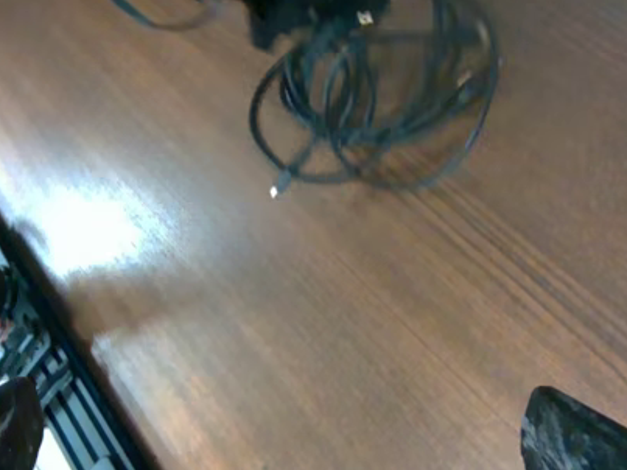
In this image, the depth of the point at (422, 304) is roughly 0.39 m.
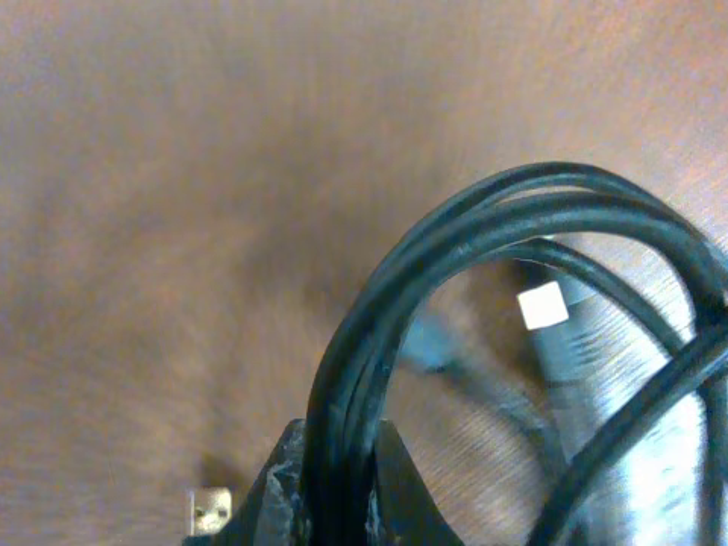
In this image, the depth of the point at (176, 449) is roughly 0.14 m.
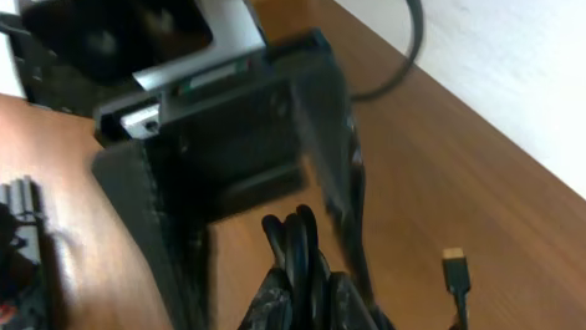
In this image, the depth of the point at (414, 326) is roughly 0.51 m.
